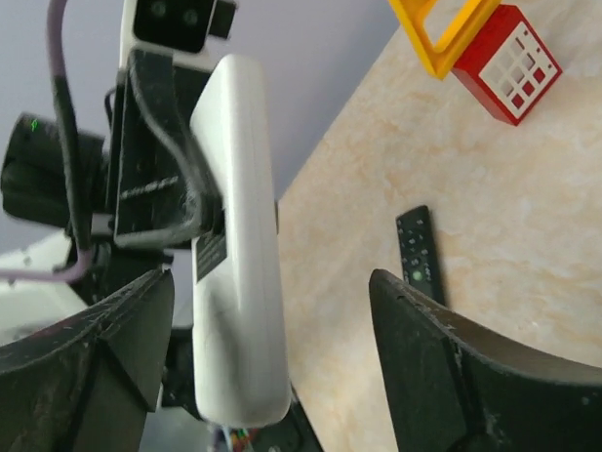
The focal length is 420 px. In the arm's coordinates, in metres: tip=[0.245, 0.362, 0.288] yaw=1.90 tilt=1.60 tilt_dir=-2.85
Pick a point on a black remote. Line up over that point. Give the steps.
Black remote: at (416, 234)
Spot straight below the gripper: (269, 278)
Offset right in the picture ≈ -0.062 m, ignoring height (the point only appears right of the landing spot because of the viewpoint)
Offset up in the picture ≈ 0.202 m
Picture right, in the arm's axes = (cos(yaw), sin(yaw)) = (cos(1.90), sin(1.90)) = (-0.323, 0.946)
Picture up, in the arm's axes = (-sin(yaw), cos(yaw)) = (-0.946, -0.323)
Move = offset right × picture right + offset up × picture up = -0.062 × (-0.323, 0.946) + 0.202 × (-0.946, -0.323) = (-0.171, -0.124) m
Goal = tip + move = (0.245, 0.362) + (-0.171, -0.124) = (0.074, 0.238) m
Distance to move = √((-0.171)² + (-0.124)²) = 0.211 m
Already lined up (within 0.02 m)? 0.211 ≥ 0.02, so no
